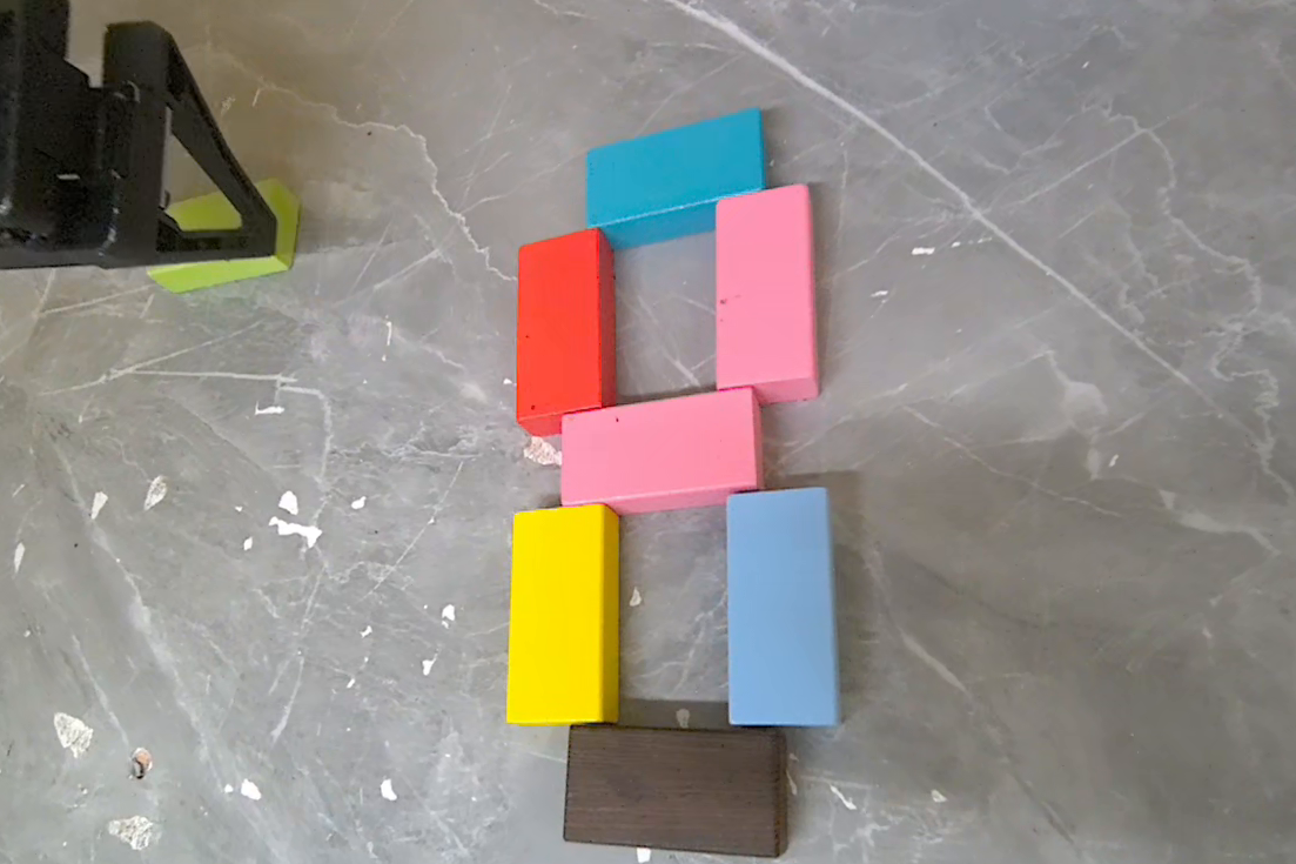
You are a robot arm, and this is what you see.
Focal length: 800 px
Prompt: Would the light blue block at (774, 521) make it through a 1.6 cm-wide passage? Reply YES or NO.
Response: NO

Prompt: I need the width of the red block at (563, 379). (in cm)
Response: 3.1 cm

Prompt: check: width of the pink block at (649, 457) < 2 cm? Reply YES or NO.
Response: NO

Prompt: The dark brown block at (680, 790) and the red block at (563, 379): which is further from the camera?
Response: The red block

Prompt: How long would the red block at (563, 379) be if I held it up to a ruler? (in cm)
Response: 5.7 cm

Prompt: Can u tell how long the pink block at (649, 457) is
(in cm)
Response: 6.0 cm

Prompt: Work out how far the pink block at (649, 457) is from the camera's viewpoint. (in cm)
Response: 23.6 cm

